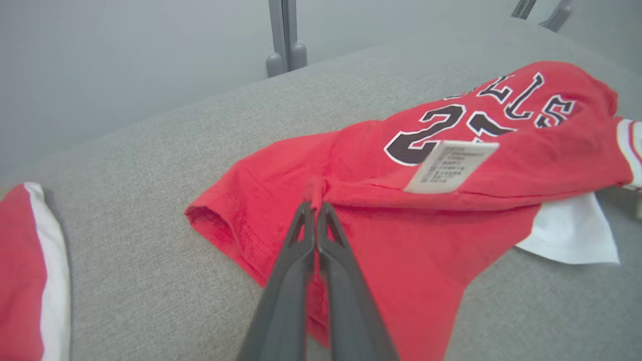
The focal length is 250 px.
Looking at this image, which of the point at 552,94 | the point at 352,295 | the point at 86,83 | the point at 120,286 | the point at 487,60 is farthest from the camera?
the point at 86,83

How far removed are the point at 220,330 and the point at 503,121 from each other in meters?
0.26

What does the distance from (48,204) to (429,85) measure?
0.40 meters

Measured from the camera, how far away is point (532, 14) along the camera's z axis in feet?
2.96

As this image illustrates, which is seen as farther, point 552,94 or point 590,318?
point 552,94

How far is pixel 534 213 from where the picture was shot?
0.592 ft

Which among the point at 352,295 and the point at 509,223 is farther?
the point at 509,223

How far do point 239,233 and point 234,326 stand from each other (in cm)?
5.6

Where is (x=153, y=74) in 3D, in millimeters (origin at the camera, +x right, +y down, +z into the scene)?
(-311, -216, 443)

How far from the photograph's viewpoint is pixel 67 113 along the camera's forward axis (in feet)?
1.33

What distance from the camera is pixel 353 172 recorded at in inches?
7.59

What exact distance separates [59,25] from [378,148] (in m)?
0.49

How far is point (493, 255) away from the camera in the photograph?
0.556ft

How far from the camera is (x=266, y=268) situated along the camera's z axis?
156 mm

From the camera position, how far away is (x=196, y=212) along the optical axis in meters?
0.17

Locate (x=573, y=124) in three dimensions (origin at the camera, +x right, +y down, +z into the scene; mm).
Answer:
(198, -52, 183)

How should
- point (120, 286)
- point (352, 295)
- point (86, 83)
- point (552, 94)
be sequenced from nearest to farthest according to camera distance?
point (352, 295) → point (120, 286) → point (552, 94) → point (86, 83)

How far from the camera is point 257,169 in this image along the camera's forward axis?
181 millimetres

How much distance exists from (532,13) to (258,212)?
1340 mm

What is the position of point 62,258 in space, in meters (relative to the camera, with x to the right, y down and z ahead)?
(-0.182, 0.048, 0.163)

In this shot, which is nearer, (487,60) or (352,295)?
(352,295)

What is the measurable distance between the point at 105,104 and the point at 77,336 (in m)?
0.45

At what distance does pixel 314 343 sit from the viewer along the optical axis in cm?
14.0
